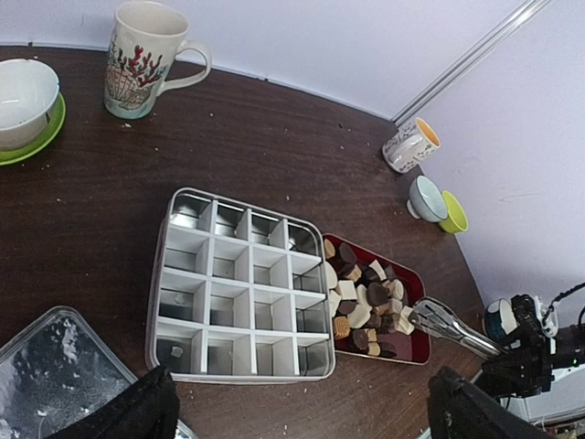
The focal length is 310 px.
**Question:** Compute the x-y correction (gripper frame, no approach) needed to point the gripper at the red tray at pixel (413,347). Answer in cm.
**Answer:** 18 centimeters right, then 28 centimeters down

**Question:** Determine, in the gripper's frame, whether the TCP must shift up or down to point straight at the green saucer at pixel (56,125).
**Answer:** up

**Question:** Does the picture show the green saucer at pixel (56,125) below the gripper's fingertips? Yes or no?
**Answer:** no

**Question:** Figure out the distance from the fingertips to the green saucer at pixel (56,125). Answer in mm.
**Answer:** 377 millimeters

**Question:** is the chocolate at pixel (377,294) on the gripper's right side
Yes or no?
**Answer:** yes

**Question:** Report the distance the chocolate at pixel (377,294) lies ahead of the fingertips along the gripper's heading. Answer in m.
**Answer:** 0.28 meters

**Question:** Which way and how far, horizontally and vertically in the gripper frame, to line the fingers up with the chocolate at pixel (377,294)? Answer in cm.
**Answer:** 10 centimeters right, then 17 centimeters down

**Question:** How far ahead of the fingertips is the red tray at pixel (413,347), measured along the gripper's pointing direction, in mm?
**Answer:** 274 millimeters

